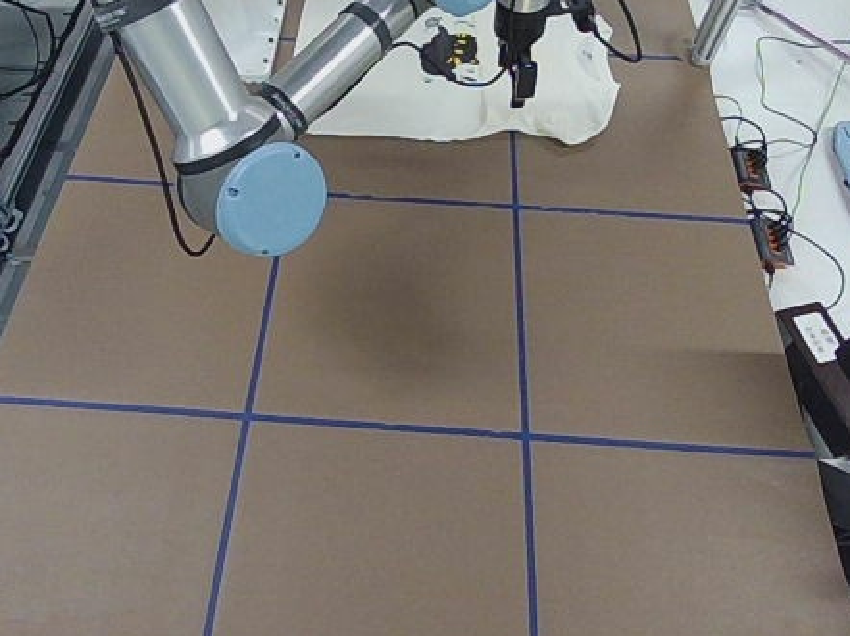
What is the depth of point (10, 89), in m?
2.39
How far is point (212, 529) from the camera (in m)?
0.93
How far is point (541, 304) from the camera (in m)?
1.12
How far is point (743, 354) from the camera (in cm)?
107.4
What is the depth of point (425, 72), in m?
1.42
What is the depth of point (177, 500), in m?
0.95
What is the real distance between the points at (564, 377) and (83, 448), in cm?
69.6
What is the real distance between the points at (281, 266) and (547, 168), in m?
0.51
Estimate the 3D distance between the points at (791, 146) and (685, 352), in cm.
63.2
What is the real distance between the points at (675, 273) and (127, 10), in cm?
92.2
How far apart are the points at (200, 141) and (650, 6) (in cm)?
121.3
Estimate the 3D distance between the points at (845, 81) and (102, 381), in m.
1.61
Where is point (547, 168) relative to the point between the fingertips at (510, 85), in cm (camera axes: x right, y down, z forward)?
9.4, 12.0, 15.7
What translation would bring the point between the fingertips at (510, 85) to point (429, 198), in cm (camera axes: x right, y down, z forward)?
-12.1, 17.7, 11.5
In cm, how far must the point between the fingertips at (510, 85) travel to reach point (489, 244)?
26.5
